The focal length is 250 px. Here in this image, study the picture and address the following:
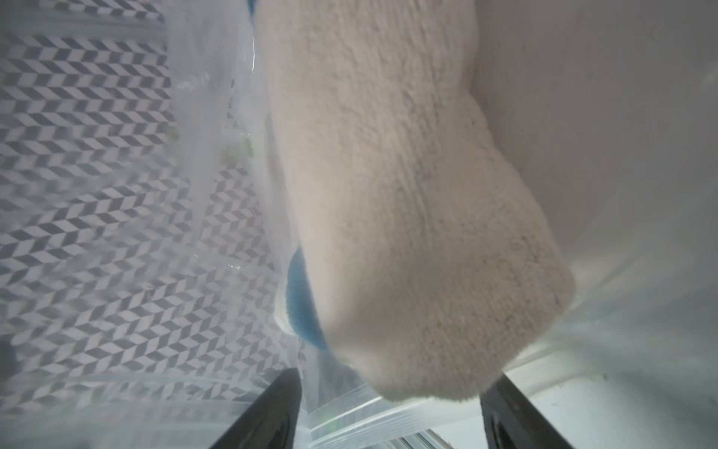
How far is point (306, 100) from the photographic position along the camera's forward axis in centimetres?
6.3

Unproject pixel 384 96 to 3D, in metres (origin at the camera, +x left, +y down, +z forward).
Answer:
(-0.006, -0.027, 0.056)

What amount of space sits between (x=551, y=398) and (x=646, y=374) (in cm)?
3.4

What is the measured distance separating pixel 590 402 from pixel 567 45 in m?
0.104

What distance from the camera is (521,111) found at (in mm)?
75

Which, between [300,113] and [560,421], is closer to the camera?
[300,113]

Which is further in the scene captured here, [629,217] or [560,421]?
[560,421]

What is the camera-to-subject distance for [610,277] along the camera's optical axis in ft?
0.233

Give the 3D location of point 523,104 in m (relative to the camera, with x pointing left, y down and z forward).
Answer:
(-0.048, -0.033, 0.074)

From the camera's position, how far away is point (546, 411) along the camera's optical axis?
0.098m

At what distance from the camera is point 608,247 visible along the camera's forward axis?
0.069 meters

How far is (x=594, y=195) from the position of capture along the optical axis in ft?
0.223

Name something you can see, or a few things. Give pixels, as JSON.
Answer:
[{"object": "towel", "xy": [407, 194]}]

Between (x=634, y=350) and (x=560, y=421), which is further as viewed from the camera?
(x=560, y=421)

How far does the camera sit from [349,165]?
0.062 m

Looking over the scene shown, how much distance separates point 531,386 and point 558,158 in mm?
84

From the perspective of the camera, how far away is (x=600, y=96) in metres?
0.061

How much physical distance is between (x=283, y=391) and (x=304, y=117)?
0.246 ft
